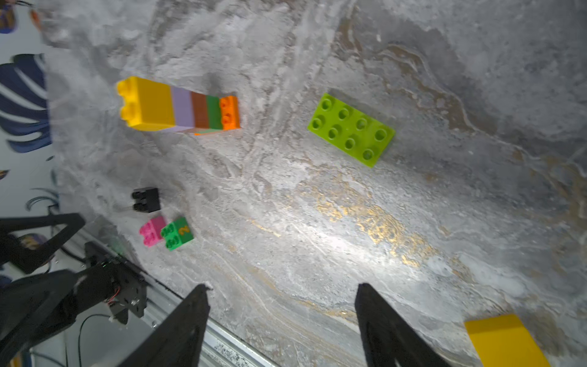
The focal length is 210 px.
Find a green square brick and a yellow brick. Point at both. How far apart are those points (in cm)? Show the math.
Green square brick: pixel (353, 131), depth ≈ 16.7 cm
Yellow brick: pixel (506, 347), depth ≈ 13.4 cm
Difference across the image ≈ 16.4 cm
Depth difference = 16.7 − 13.4 = 3.3 cm
Distance = √(difference across the image² + depth difference²) = √(16.4² + 3.3²) = 16.7 cm
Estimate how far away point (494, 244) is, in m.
0.144
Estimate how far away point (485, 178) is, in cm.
14.2
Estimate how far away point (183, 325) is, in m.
0.073
